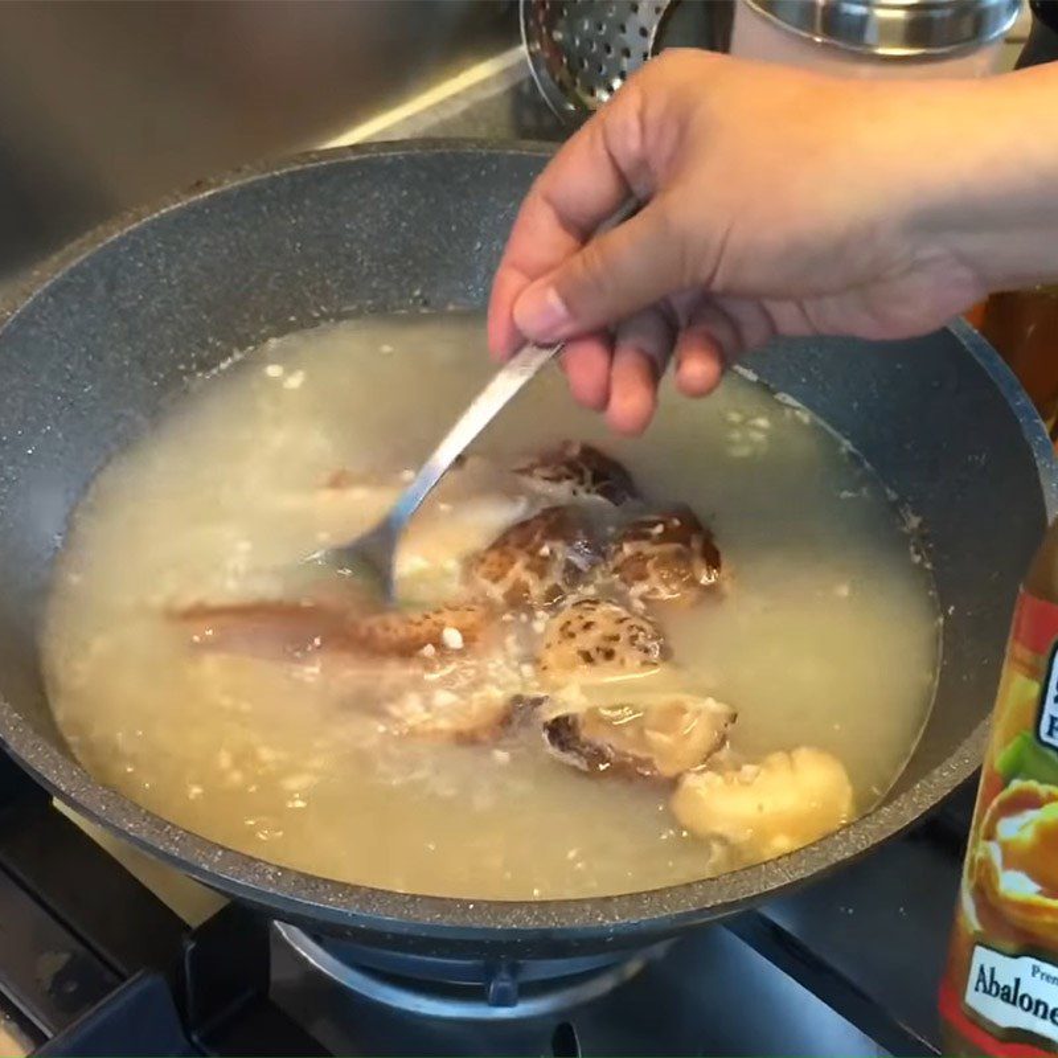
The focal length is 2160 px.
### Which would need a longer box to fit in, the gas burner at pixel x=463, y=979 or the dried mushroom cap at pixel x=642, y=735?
The gas burner.

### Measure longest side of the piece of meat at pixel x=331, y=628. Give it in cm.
9.0 centimetres.

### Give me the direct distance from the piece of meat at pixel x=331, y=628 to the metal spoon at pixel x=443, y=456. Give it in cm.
6.1 centimetres.

